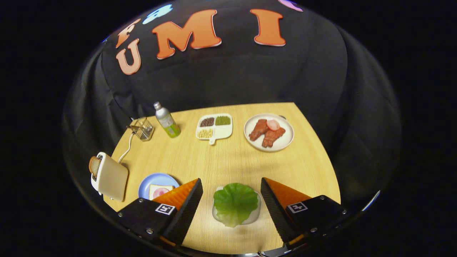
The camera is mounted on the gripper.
Question: How long would a straight line from the white divided dish at (221, 129) to the white plate at (283, 141) be?
Answer: 26.0 centimeters

Question: Does the white divided dish at (221, 129) have a width larger than 9 centimeters? Write 1 for yes and 0 for no.
Answer: 1

Question: Order the white divided dish at (221, 129) and the white plate at (283, 141) by distance to the camera: which is closest?
Answer: the white plate

